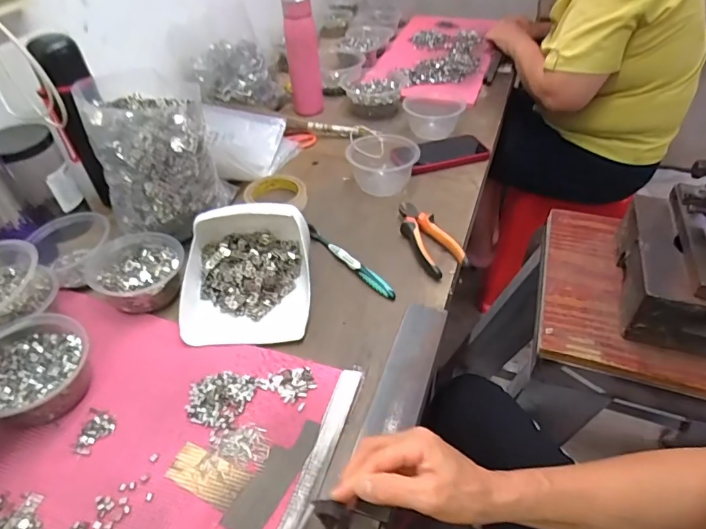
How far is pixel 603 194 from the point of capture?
1121 mm

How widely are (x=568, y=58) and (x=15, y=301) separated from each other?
978 millimetres

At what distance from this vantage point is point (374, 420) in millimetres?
458

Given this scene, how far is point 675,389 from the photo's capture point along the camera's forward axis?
525mm

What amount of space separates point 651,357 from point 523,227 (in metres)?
0.867

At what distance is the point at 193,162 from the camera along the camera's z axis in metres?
0.577

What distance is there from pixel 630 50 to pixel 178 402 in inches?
39.19

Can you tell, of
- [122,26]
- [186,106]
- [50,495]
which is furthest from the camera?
[122,26]

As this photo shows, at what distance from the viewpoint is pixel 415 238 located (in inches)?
25.11

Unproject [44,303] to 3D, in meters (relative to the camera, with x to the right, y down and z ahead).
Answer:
(-0.340, 0.043, 0.504)

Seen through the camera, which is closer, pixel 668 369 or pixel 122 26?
pixel 668 369

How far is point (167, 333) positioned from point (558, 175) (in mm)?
958

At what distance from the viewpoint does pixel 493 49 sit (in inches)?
43.79

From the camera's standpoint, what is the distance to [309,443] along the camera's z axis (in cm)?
43.5

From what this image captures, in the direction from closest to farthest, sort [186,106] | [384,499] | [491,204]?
[384,499], [186,106], [491,204]

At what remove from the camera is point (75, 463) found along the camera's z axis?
0.428m

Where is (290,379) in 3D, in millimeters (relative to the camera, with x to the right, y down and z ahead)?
(-66, 121, 483)

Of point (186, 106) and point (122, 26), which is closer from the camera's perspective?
point (186, 106)

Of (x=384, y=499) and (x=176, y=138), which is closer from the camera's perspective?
(x=384, y=499)

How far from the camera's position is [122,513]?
0.394 m

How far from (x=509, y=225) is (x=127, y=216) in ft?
3.553

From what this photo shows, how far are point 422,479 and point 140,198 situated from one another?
1.559 ft

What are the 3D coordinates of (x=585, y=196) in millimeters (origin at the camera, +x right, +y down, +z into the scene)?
(577, -168, 1133)
